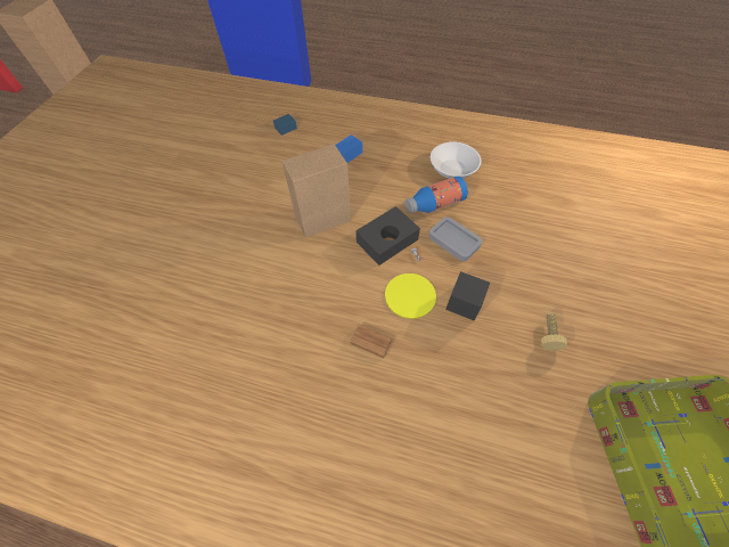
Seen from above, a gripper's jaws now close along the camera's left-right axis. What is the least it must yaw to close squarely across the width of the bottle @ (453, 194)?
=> ~67°
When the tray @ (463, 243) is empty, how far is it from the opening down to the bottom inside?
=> ~0.8 cm
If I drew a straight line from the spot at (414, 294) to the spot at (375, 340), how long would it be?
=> ~11.9 cm
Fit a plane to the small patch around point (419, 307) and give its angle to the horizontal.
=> ~0°
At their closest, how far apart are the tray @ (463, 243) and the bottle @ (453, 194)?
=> ~2.3 cm
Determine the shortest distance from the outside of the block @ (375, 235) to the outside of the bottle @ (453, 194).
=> ~2.3 cm
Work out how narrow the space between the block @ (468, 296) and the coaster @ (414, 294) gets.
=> ~2.1 cm
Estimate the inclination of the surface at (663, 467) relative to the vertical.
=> ~90°
